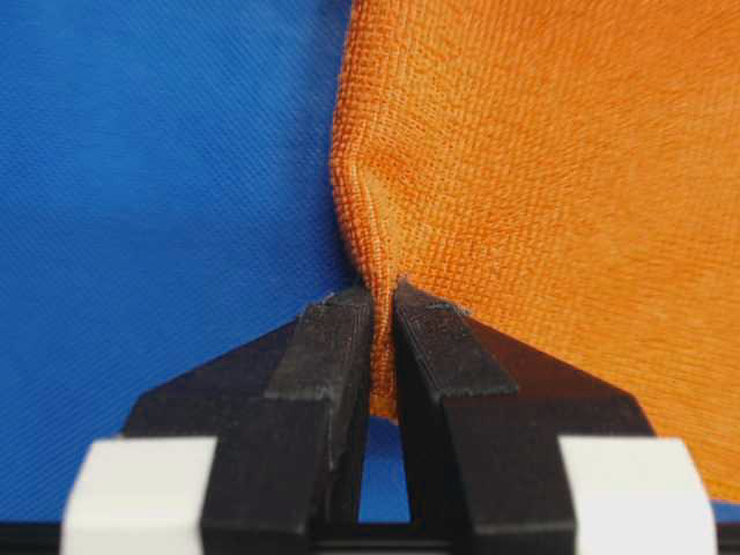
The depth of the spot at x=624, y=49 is 16.9 centimetres.
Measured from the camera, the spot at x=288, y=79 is 16.0 centimetres away.
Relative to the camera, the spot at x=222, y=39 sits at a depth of 16.0 centimetres.
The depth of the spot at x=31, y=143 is 15.9 centimetres.
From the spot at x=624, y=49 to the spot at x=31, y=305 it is 14.6 centimetres.
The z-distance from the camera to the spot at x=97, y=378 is 16.0 centimetres.
